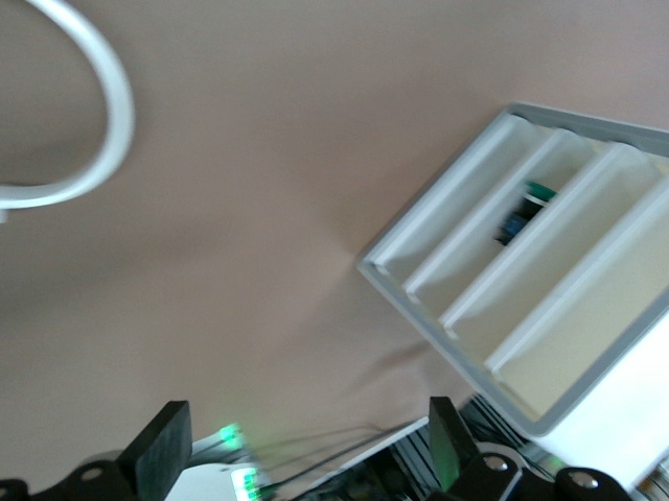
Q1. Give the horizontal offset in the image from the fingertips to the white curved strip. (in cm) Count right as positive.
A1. -24.8

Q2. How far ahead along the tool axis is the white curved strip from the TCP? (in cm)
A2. 16.5

